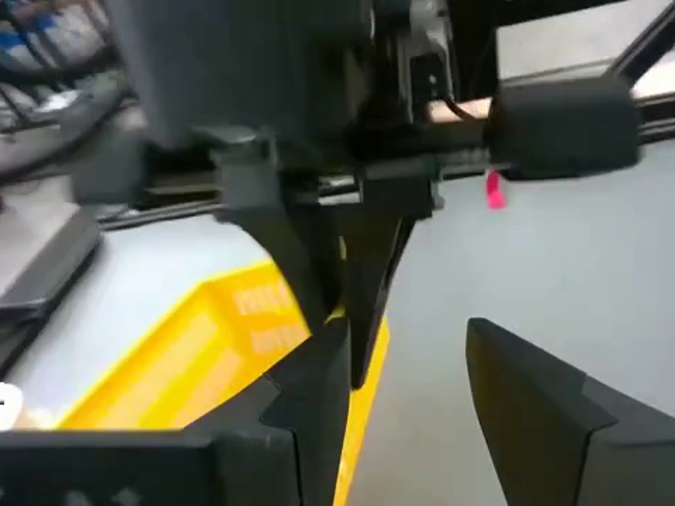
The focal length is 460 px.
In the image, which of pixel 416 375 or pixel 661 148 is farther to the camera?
pixel 661 148

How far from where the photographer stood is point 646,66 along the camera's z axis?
0.367 metres

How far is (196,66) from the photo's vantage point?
0.093 m

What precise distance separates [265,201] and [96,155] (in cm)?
6.0

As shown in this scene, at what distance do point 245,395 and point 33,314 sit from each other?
463 millimetres

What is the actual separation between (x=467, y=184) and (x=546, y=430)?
0.389 metres

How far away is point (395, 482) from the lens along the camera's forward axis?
0.250 metres

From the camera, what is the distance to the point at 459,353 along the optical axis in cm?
29.9

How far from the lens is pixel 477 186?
0.426 metres

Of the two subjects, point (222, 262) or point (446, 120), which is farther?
point (222, 262)

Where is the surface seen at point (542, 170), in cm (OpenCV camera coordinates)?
(5.6, -2.3, 12.2)

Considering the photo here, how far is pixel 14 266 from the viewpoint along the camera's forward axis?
7.534ft

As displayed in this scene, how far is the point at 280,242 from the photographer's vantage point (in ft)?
0.486

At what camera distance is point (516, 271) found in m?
0.335

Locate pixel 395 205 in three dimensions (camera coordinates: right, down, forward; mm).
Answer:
(18, -14, 136)

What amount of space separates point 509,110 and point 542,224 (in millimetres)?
274

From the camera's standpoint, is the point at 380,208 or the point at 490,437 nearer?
the point at 490,437

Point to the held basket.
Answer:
(218,357)
